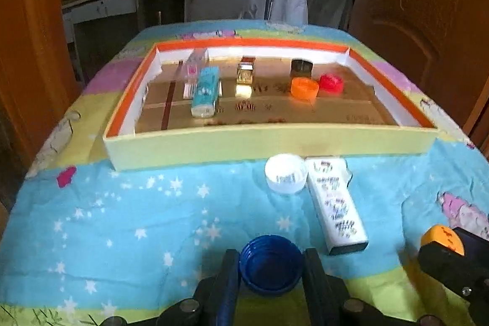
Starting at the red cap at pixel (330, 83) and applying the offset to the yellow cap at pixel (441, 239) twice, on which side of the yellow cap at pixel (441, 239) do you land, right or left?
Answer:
right
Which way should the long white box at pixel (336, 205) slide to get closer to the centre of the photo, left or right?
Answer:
left
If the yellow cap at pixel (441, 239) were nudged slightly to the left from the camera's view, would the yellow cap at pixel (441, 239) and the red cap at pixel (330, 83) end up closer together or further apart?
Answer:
closer together
